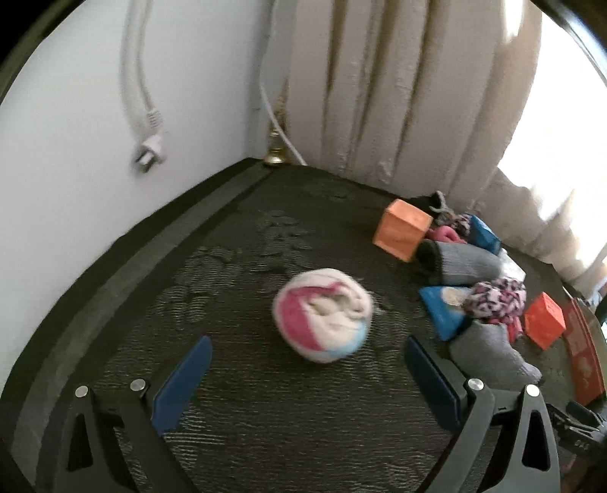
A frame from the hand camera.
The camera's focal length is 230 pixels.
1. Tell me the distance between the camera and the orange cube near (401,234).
25.8 centimetres
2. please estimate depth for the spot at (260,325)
17.1 centimetres
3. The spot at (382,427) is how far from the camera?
12.2 centimetres
